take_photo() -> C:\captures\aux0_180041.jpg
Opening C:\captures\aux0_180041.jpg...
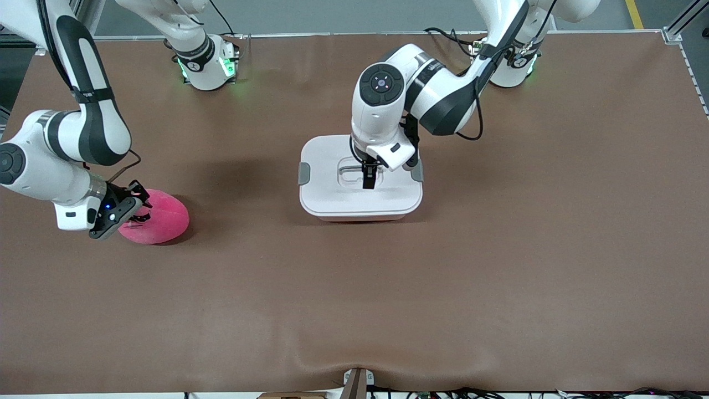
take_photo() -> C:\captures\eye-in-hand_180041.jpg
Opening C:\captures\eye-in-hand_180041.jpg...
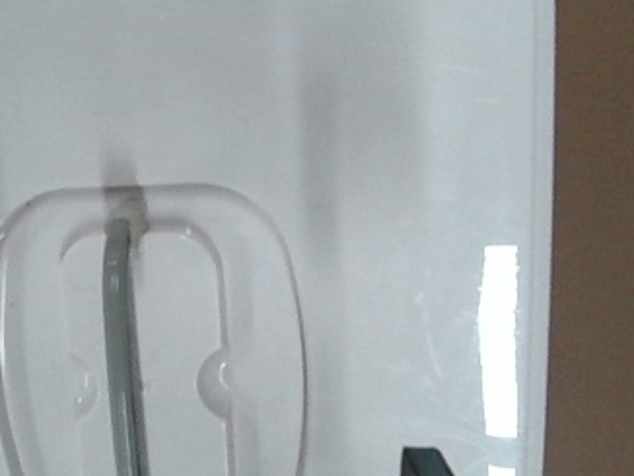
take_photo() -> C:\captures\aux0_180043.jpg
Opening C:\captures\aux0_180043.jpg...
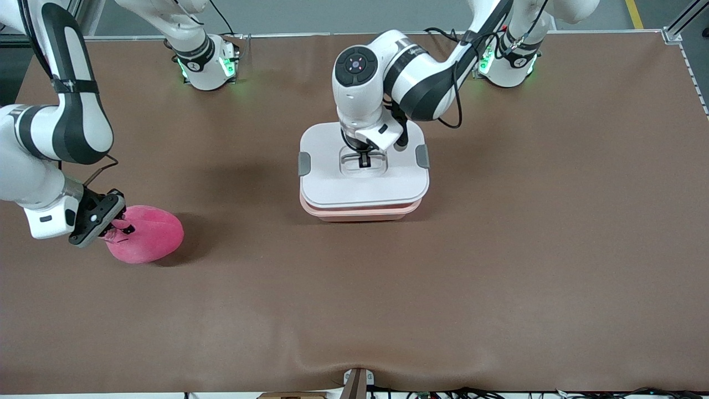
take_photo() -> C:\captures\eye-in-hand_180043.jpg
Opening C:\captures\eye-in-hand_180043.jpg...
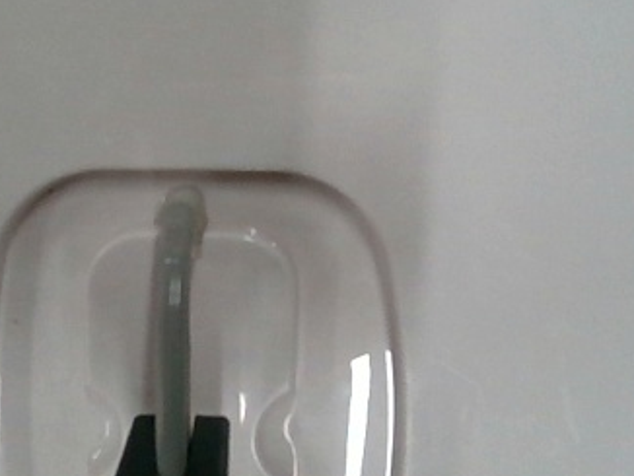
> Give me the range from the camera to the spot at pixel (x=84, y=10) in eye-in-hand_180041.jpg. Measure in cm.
The spot at pixel (x=84, y=10) in eye-in-hand_180041.jpg sits 19 centimetres from the camera.
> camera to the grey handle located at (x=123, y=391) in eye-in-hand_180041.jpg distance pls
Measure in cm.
Along the camera's viewing axis, the grey handle located at (x=123, y=391) in eye-in-hand_180041.jpg is 21 centimetres out.
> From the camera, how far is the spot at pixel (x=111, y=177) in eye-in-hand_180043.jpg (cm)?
The camera is separated from the spot at pixel (x=111, y=177) in eye-in-hand_180043.jpg by 20 centimetres.
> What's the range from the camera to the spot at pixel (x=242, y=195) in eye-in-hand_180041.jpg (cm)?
The image puts the spot at pixel (x=242, y=195) in eye-in-hand_180041.jpg at a depth of 21 centimetres.
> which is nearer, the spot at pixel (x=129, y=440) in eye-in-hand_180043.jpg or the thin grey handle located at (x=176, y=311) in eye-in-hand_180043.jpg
From the camera's viewpoint, the closer of the spot at pixel (x=129, y=440) in eye-in-hand_180043.jpg and the thin grey handle located at (x=176, y=311) in eye-in-hand_180043.jpg is the spot at pixel (x=129, y=440) in eye-in-hand_180043.jpg.
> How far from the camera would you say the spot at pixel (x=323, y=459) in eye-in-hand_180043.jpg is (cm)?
The depth at the spot at pixel (x=323, y=459) in eye-in-hand_180043.jpg is 22 centimetres.
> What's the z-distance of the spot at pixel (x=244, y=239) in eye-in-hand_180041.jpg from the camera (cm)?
The image puts the spot at pixel (x=244, y=239) in eye-in-hand_180041.jpg at a depth of 22 centimetres.
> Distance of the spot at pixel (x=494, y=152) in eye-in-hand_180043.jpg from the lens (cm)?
From where the picture was taken, the spot at pixel (x=494, y=152) in eye-in-hand_180043.jpg is about 21 centimetres away.
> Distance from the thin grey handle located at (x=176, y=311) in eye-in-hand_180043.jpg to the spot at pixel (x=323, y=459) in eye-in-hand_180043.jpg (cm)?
Going straight from the spot at pixel (x=323, y=459) in eye-in-hand_180043.jpg to the thin grey handle located at (x=176, y=311) in eye-in-hand_180043.jpg covers 7 centimetres.
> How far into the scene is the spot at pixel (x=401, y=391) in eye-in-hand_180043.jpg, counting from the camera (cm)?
From the lens, the spot at pixel (x=401, y=391) in eye-in-hand_180043.jpg is about 22 centimetres away.
